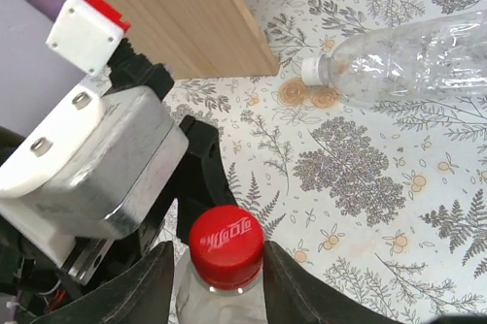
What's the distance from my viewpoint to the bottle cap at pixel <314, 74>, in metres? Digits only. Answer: 0.402
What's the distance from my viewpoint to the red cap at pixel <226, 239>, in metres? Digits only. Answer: 0.144
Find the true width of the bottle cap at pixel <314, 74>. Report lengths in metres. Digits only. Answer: 0.025
